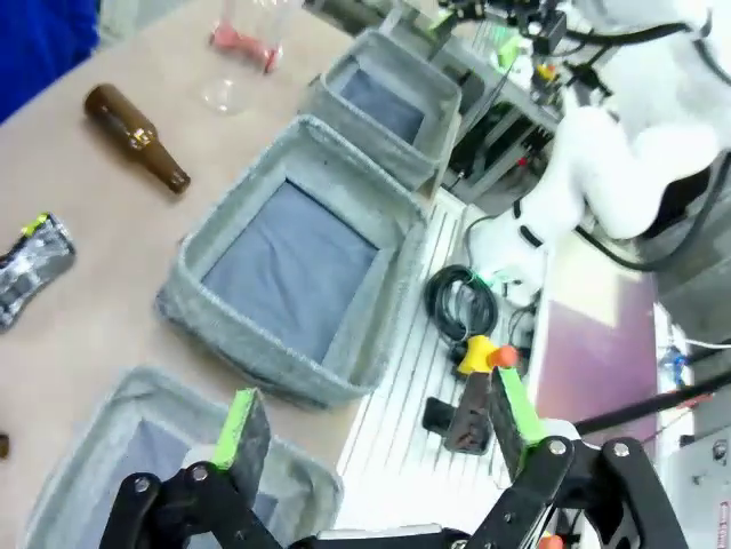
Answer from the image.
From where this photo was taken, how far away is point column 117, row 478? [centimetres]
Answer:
Depth: 30.1 centimetres.
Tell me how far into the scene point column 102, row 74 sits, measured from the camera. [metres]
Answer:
That's 0.470 metres.
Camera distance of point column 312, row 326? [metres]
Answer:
0.468 metres or so.
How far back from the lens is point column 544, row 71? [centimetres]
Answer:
About 168.4 centimetres.
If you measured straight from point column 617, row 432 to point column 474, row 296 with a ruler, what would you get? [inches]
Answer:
I'd say 16.8 inches.
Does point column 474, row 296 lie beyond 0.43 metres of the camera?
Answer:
yes
